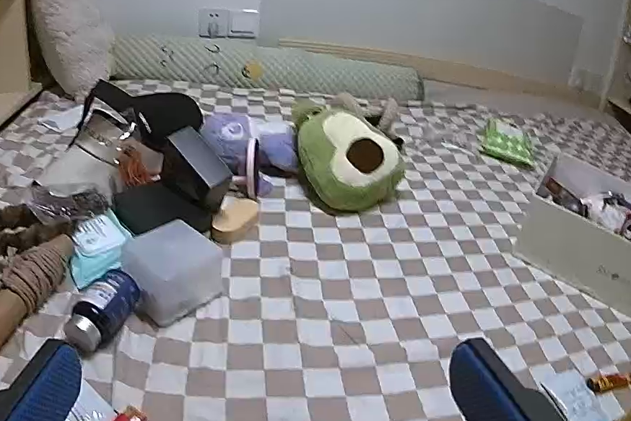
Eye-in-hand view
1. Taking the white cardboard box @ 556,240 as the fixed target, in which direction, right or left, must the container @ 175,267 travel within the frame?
right
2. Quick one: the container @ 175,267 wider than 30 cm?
no
